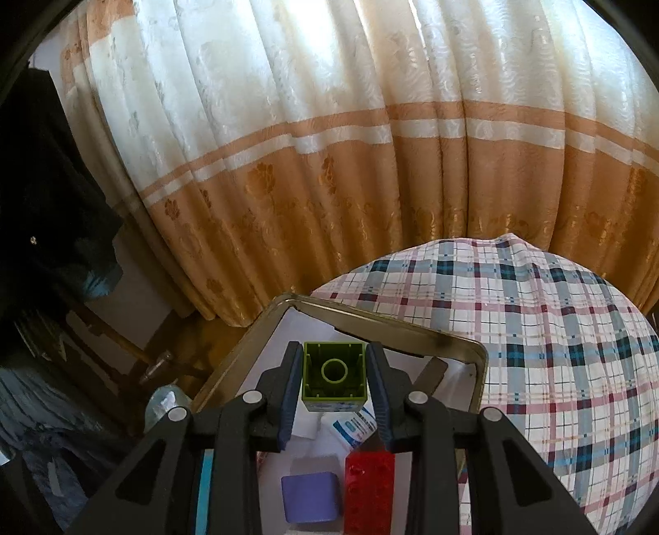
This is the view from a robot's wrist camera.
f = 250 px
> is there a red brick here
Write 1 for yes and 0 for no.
1
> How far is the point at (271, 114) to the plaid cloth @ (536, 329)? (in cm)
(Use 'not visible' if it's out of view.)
About 61.8 cm.
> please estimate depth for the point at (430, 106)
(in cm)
About 31.7 cm.
